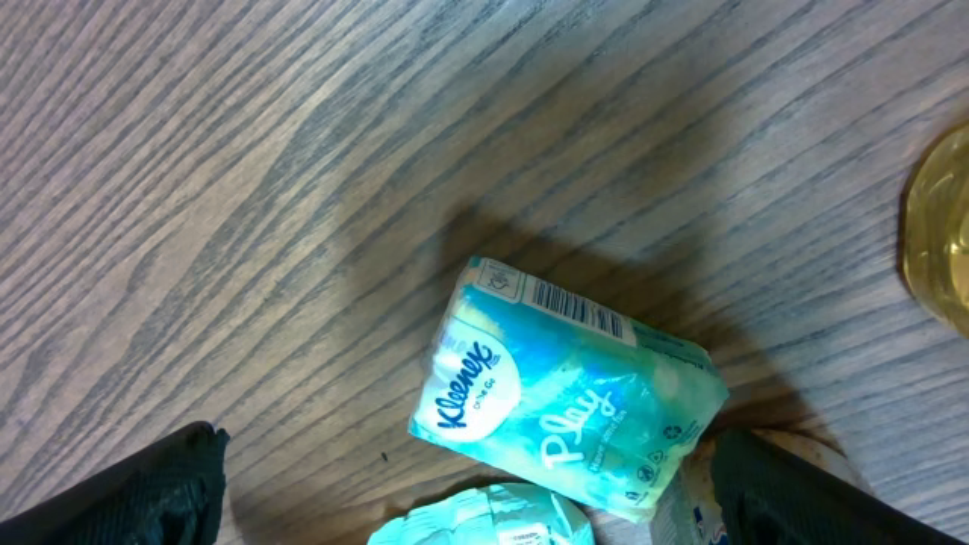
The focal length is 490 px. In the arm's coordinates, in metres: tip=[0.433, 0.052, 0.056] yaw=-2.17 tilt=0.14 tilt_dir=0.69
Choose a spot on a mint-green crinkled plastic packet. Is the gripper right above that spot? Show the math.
Mint-green crinkled plastic packet: at (570, 395)
Where the gripper would land: (498, 355)
Offset right in the image ≈ 0.019 m
Offset up in the image ≈ -0.010 m
Image right, in the arm's axes = (cos(yaw), sin(yaw)) = (cos(-2.17), sin(-2.17)) = (-0.564, -0.826)
Image up, in the arm's axes = (-sin(yaw), cos(yaw)) = (0.826, -0.564)
Move = offset right · image right + offset up · image up = 0.019 · (-0.564, -0.826) + (-0.010) · (0.826, -0.564) = (-0.019, -0.010) m
Goal = tip + move = (0.433, 0.052) + (-0.019, -0.010) = (0.414, 0.042) m
Distance to move = √((-0.019)² + (-0.010)²) = 0.021 m
Lined up (within 0.02 m)? 0.021 ≥ 0.02, so no
